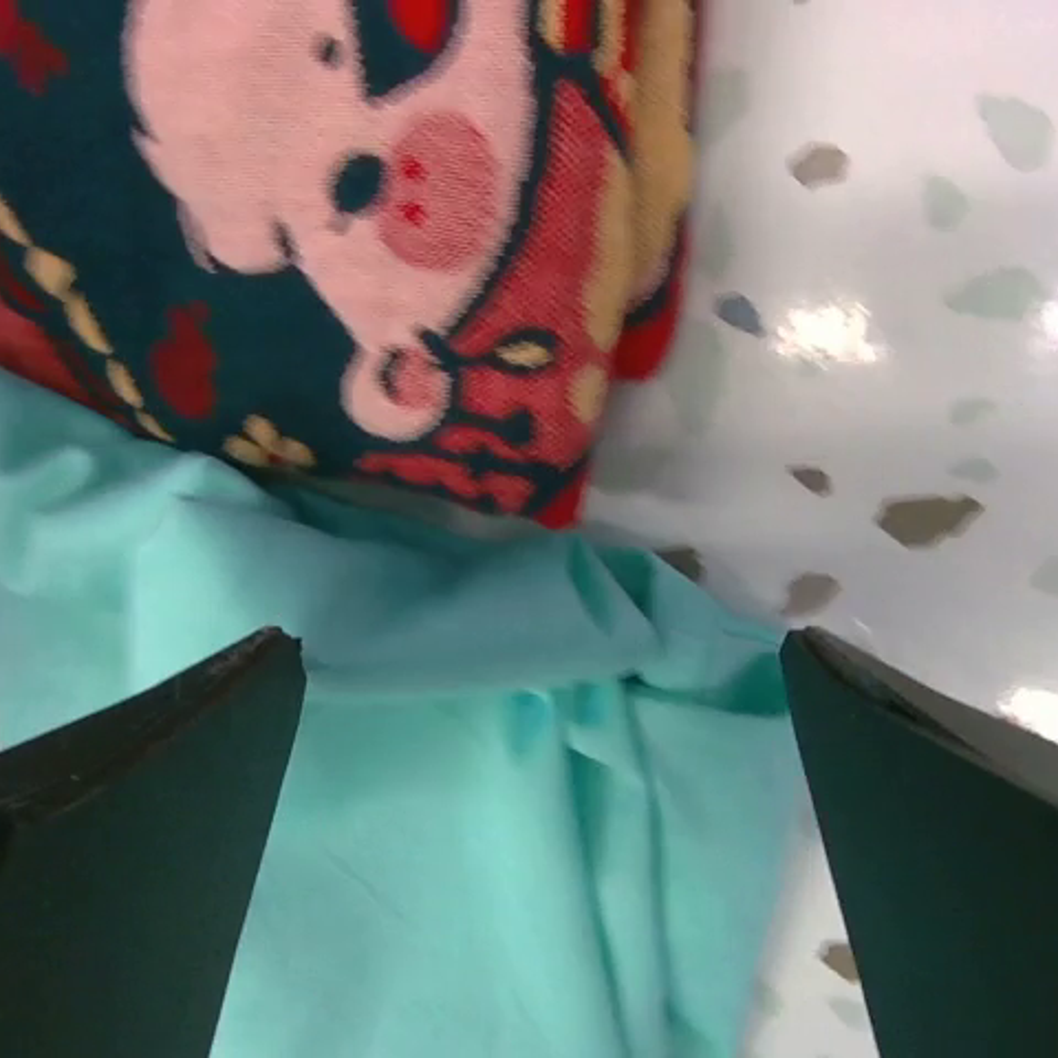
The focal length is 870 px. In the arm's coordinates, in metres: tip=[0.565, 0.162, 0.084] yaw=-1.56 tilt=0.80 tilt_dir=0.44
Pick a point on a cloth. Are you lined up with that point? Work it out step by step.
Cloth: pixel (525, 854)
Going straight down, the gripper lands at: (609, 600)
Error right in the image ≈ -0.020 m
Error up in the image ≈ -0.062 m
Image right, in the arm's axes = (cos(yaw), sin(yaw)) = (cos(-1.56), sin(-1.56)) = (0.011, -1.000)
Image up, in the arm's axes = (-sin(yaw), cos(yaw)) = (1.000, 0.011)
Move = error right × image right + error up × image up = -0.020 × (0.011, -1.000) + (-0.062) × (1.000, 0.011) = (-0.062, 0.019) m
New position = tip + move = (0.565, 0.162) + (-0.062, 0.019) = (0.503, 0.181) m
Length of the move = √((-0.062)² + 0.019²) = 0.065 m
Lined up (within 0.02 m)? 0.065 ≥ 0.02, so no
